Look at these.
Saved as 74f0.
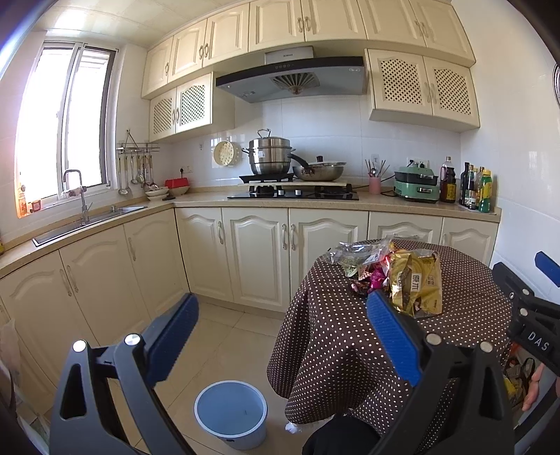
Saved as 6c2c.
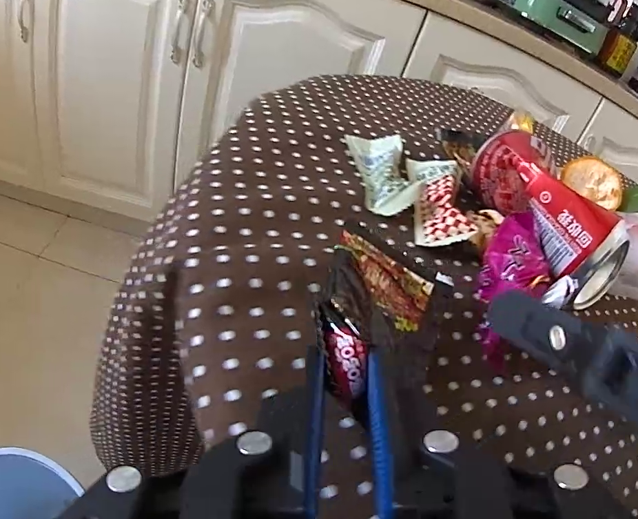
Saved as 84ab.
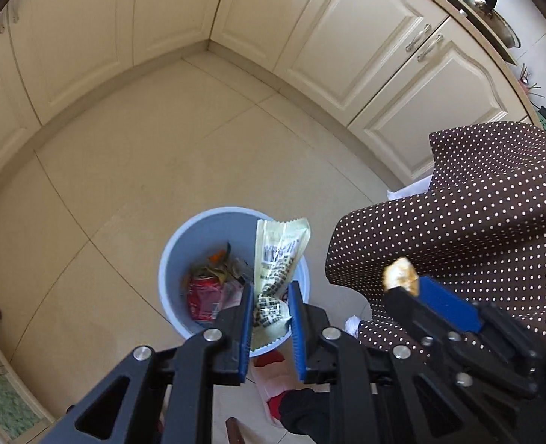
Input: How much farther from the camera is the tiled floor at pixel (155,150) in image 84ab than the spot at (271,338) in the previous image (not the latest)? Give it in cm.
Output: 50.2 cm.
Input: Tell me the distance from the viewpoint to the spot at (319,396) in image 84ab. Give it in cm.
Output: 36.5 cm.
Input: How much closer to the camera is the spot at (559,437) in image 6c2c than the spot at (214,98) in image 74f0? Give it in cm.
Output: 119.2 cm.
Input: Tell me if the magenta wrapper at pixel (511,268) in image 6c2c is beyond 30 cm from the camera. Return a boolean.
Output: False
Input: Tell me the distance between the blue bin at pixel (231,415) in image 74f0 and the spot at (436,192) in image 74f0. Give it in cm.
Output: 148.7 cm.
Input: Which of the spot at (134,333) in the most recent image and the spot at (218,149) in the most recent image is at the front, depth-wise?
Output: The spot at (134,333) in the most recent image.
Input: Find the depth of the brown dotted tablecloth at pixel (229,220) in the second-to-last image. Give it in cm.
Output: 19.1 cm.
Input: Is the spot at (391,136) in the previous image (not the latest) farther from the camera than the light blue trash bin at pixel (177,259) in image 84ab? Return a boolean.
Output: False
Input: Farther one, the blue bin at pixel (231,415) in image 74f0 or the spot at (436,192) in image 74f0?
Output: The spot at (436,192) in image 74f0.
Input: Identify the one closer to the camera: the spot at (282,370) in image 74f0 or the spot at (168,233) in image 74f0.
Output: The spot at (282,370) in image 74f0.
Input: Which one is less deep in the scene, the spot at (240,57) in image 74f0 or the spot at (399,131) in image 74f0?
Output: The spot at (240,57) in image 74f0.
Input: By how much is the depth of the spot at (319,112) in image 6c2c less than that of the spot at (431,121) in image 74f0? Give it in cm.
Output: 74.4 cm.
